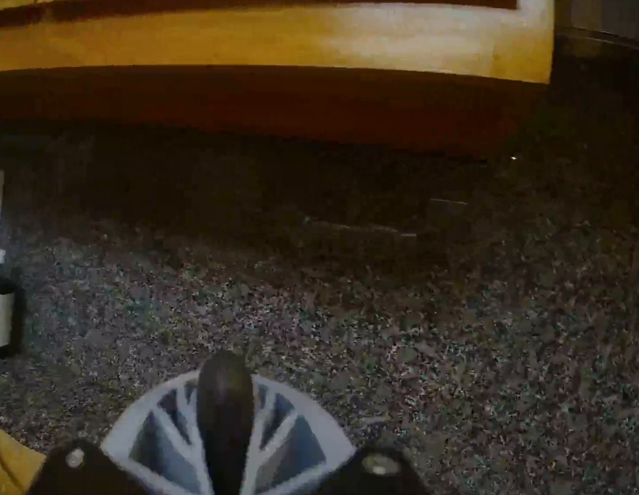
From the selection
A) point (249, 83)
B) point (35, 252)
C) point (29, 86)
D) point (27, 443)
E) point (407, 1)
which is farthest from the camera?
point (35, 252)

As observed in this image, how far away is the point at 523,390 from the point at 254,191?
0.435 metres

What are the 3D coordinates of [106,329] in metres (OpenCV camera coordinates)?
(-0.360, 0.142, 0.678)

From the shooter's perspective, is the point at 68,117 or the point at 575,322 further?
the point at 68,117

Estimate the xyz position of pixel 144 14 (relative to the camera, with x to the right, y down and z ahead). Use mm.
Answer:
(-144, -203, 338)

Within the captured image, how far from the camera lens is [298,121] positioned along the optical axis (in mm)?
491

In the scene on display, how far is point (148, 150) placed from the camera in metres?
0.652

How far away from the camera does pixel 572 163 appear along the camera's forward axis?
527 mm

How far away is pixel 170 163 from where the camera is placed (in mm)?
644

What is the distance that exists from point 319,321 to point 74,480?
0.537 metres

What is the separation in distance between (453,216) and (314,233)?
0.577 ft

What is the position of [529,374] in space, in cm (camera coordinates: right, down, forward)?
(26.0, 15.3, 54.0)

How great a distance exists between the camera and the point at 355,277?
0.585 m

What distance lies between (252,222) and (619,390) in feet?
1.691

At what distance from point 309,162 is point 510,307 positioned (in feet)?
1.029

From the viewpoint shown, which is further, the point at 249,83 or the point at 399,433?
the point at 399,433

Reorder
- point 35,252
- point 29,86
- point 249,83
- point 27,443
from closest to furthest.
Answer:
point 249,83, point 29,86, point 27,443, point 35,252

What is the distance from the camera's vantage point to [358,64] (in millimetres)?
301

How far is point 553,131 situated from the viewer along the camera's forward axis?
20.90 inches

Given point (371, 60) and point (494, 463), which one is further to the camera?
point (494, 463)

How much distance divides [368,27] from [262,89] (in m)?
0.118

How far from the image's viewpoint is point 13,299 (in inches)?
26.71

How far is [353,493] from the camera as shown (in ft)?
0.231
